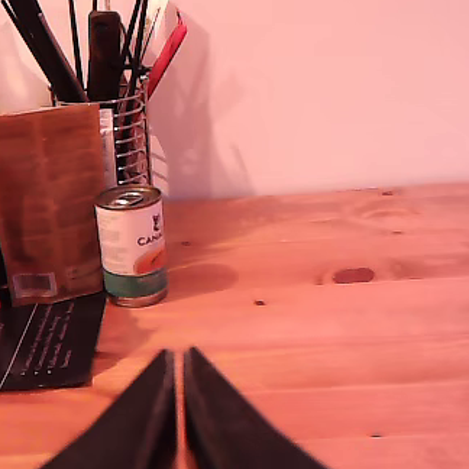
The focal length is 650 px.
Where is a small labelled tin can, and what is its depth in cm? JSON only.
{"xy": [128, 210], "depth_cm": 48.3}
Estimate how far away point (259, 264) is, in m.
0.600
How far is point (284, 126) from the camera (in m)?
0.713
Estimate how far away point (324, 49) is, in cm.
67.7
